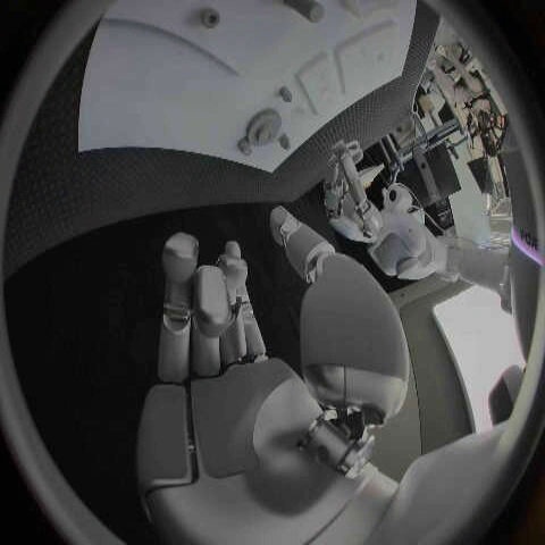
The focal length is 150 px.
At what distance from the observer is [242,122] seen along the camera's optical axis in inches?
7.17

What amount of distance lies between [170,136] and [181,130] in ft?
0.05

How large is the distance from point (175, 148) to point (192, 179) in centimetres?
8.5

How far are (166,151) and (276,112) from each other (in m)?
0.17

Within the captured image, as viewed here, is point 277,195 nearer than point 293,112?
No

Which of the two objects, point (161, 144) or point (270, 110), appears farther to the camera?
point (270, 110)

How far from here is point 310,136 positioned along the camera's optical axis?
11.84 inches

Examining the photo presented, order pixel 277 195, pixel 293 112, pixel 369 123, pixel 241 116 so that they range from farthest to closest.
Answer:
pixel 277 195, pixel 369 123, pixel 293 112, pixel 241 116

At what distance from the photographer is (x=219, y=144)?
200 mm

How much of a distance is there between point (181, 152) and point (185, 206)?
0.450ft

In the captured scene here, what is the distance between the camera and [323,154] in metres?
0.43

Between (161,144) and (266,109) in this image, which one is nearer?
(161,144)

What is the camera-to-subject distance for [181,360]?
0.07 m

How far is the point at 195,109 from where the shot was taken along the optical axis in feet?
0.41

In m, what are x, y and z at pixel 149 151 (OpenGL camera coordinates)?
(-0.150, 0.121, -0.134)

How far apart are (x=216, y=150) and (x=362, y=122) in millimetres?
411

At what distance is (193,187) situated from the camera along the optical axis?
0.855ft

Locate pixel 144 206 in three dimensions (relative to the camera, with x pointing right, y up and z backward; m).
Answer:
(-0.216, 0.092, -0.205)

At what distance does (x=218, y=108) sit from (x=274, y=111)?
91 mm

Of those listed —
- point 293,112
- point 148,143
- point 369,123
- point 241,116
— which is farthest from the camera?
point 369,123

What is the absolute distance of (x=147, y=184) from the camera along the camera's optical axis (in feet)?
0.57

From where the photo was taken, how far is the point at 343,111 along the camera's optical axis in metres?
0.25

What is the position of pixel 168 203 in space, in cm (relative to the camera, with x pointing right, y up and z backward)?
(-19.4, 10.6, -24.8)
